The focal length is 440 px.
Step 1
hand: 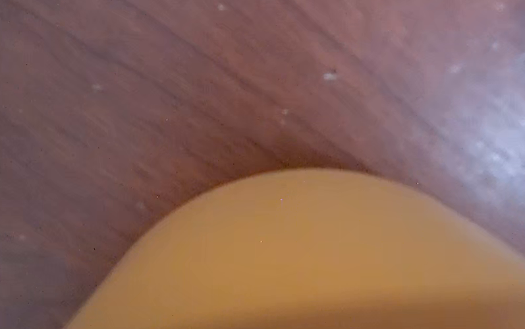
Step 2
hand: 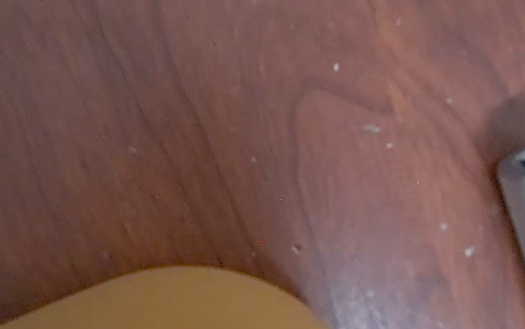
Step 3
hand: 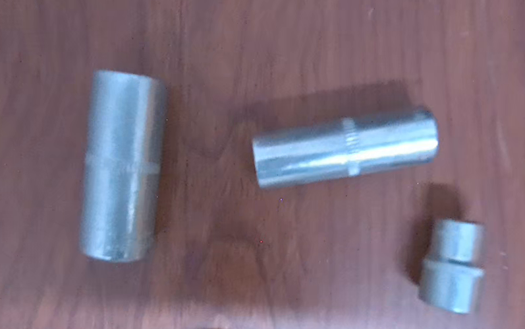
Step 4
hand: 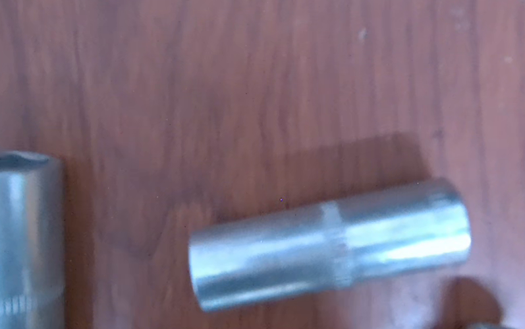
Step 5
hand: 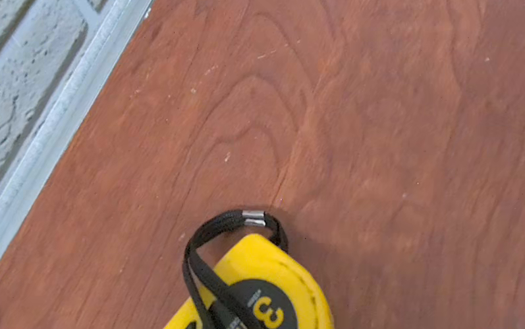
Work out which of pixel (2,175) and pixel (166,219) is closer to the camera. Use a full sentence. Of pixel (2,175) and pixel (166,219), nearest the camera position is pixel (166,219).
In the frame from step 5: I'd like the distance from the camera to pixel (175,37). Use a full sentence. The camera depth at pixel (175,37) is 26.3 centimetres.
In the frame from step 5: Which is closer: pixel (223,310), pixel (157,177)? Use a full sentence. Measured from the camera, the closer of pixel (223,310) and pixel (157,177) is pixel (223,310).
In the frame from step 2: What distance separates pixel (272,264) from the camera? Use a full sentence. The camera sees pixel (272,264) at a depth of 9.8 centimetres.
